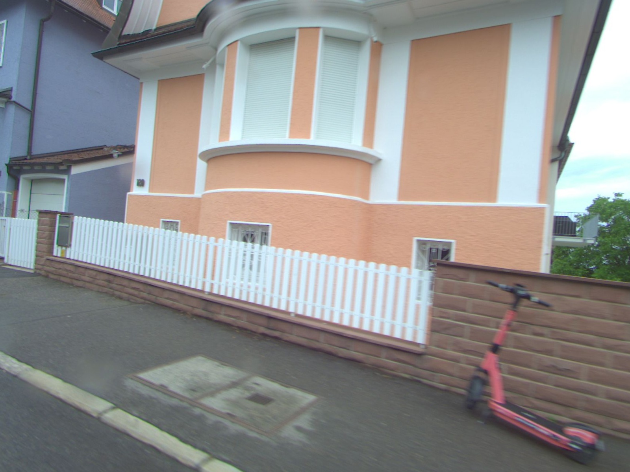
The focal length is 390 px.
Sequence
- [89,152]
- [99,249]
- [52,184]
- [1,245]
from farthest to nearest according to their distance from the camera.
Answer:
[89,152] > [52,184] > [1,245] > [99,249]

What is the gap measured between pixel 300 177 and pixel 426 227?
2.21 meters

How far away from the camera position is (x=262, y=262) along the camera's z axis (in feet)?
17.9

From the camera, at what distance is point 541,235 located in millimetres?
5488

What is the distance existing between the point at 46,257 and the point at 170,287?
139 inches

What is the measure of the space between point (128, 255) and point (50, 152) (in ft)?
31.0

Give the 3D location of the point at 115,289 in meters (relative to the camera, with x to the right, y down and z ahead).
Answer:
(-3.45, 0.90, 6.79)

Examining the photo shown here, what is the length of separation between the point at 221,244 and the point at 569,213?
15913mm

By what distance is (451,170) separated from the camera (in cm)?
621

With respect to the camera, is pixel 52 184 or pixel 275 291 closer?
pixel 275 291

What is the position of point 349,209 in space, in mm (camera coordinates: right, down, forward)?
(573, -418, 6469)

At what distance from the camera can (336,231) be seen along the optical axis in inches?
252

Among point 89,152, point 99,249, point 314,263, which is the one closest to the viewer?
point 314,263

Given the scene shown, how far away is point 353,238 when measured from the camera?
651 cm

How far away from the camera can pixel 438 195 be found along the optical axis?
20.6ft

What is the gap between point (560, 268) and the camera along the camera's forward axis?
23459 mm

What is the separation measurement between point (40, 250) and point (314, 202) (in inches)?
227

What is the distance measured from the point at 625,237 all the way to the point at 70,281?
85.1 ft

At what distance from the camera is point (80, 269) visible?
725cm

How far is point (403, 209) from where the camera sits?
21.2ft

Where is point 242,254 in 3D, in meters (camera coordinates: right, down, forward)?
(-1.05, 0.26, 5.67)

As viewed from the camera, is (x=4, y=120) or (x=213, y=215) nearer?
(x=213, y=215)

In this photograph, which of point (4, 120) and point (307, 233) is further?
point (4, 120)
